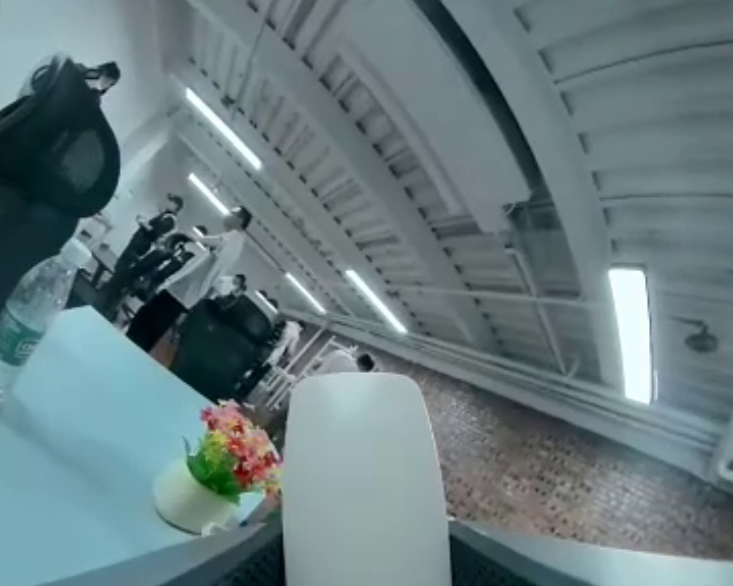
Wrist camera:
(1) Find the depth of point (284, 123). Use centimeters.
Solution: Around 355.7cm.
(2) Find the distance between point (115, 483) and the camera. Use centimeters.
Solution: 28.9cm from the camera.
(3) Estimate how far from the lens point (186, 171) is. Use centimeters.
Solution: Maybe 476.0cm.
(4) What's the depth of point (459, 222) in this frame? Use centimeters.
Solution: It's roughly 293.5cm from the lens.
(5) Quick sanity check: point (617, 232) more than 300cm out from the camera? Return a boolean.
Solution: false
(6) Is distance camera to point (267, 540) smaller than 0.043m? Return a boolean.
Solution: false
